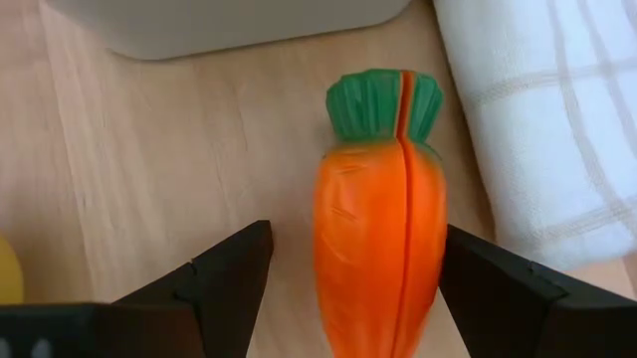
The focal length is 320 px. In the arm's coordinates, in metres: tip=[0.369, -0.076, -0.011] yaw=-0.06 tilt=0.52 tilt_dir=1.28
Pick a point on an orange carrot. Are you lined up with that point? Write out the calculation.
Orange carrot: pixel (378, 239)
Spot straight below the gripper: (350, 238)
Offset right in the picture ≈ -0.003 m
Offset up in the picture ≈ 0.001 m
Picture right, in the arm's axes = (cos(yaw), sin(yaw)) = (cos(-0.06), sin(-0.06)) = (0.998, -0.060)
Picture up, in the arm's axes = (-sin(yaw), cos(yaw)) = (0.060, 0.998)
Move = offset right * picture right + offset up * picture up = -0.003 * (0.998, -0.060) + 0.001 * (0.060, 0.998) = (-0.003, 0.001) m
Goal = tip + move = (0.369, -0.076) + (-0.003, 0.001) = (0.366, -0.075) m
Length of the move = sqrt((-0.003)^2 + 0.001^2) = 0.003 m
Lined up (within 0.02 m)? 0.003 < 0.02, so yes
